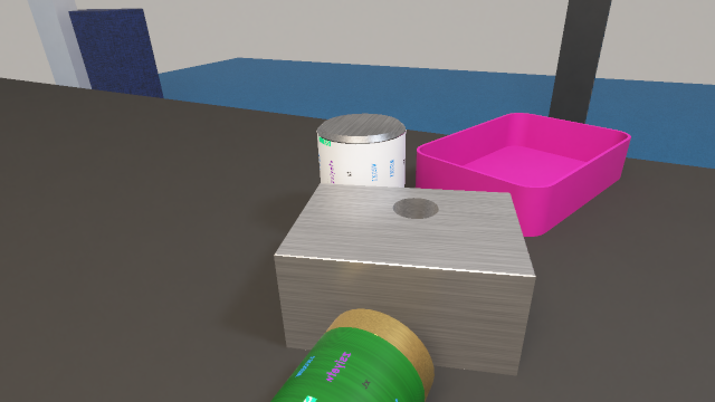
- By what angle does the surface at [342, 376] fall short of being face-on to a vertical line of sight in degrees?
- Approx. 5°.
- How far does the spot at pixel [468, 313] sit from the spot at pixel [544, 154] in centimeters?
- Approx. 40.3 cm.
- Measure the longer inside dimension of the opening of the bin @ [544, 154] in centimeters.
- Approx. 21.9 cm.
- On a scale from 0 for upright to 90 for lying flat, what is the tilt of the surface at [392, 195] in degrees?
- Approx. 89°.
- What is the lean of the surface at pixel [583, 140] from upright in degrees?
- Approx. 0°.
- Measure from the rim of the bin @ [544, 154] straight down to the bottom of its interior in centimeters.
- Approx. 4.7 cm.
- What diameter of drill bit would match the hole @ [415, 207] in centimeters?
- Approx. 3.2 cm.
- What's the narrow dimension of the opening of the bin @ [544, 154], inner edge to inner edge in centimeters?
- Approx. 14.8 cm.
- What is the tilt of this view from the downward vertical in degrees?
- Approx. 63°.
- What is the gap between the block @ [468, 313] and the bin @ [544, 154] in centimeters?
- Approx. 6.8 cm.
